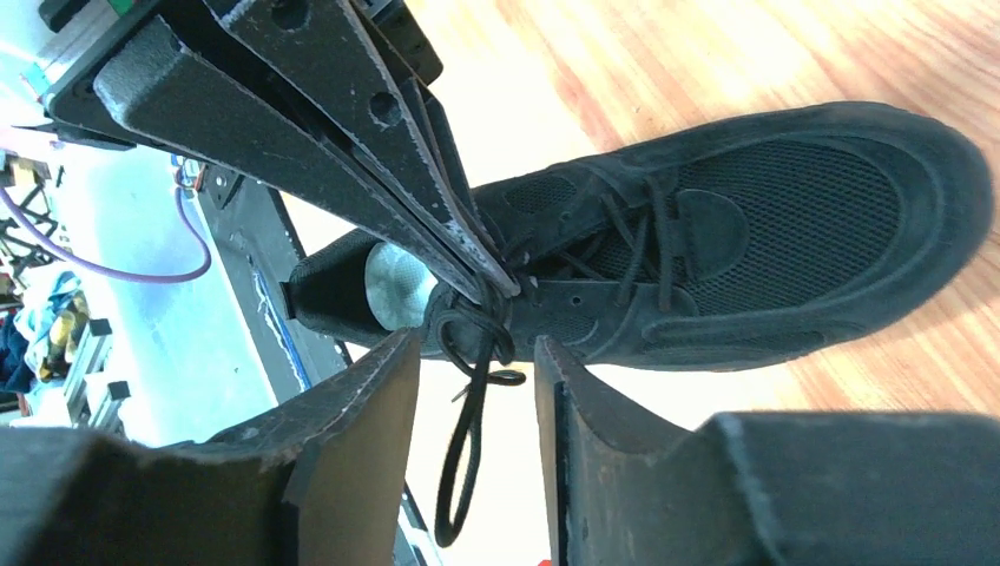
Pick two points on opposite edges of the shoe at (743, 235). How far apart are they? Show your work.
Real span ≈ 9.1 cm
Opposite edges: (716, 123), (775, 362)
Span in the image = √((775 - 716)² + (362 - 123)²) = 246 px
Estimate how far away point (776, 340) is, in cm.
17.7
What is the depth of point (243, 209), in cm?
49.4
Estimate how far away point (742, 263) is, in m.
0.161
